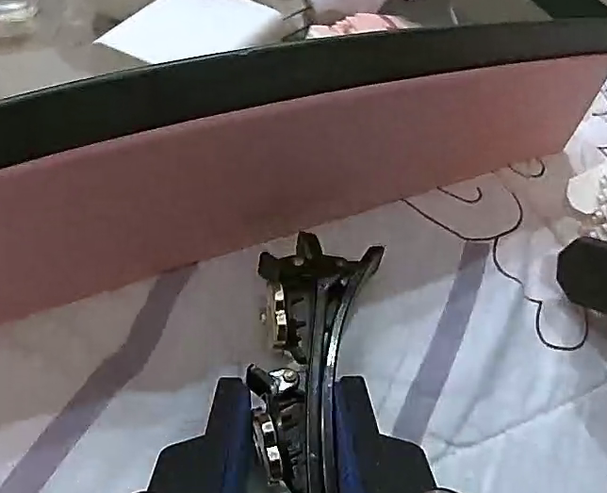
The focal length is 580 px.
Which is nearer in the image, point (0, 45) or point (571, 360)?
point (571, 360)

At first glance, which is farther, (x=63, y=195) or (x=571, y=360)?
(x=571, y=360)

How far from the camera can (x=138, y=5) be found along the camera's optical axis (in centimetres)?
17.1

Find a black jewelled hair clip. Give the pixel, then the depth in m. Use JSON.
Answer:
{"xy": [313, 325], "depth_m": 0.128}

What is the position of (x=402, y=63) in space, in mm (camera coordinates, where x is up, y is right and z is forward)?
(41, 23, 125)

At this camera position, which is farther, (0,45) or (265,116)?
(0,45)

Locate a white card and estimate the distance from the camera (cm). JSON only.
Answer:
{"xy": [186, 28], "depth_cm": 16.0}

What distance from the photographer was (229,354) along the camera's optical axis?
0.422 ft

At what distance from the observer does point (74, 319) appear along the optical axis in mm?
126

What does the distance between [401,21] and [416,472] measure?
14.9 cm

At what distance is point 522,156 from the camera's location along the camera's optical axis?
0.19 meters

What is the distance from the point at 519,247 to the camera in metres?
0.17

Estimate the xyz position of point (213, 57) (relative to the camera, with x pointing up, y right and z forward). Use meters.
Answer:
(0.034, -0.016, 0.101)

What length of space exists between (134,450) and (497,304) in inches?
3.96

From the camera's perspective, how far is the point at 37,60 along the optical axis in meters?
0.17

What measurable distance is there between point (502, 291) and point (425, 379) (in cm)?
3.9

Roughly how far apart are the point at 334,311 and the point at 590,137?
14.7 centimetres

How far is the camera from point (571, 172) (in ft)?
0.64

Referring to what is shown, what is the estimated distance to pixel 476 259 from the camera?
16.1 cm

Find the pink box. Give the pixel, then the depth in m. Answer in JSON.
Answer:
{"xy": [129, 203], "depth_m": 0.115}
